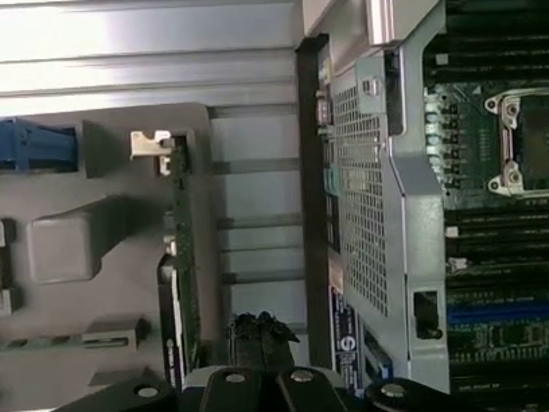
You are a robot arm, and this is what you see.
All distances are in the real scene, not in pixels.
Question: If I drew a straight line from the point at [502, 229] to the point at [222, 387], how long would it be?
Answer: It comes to 32.1 cm.

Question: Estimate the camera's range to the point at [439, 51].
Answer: 35.7 cm.

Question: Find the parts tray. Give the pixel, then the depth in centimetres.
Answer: [47, 384], 36.6 cm

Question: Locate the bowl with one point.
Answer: This photo doesn't show any bowl.

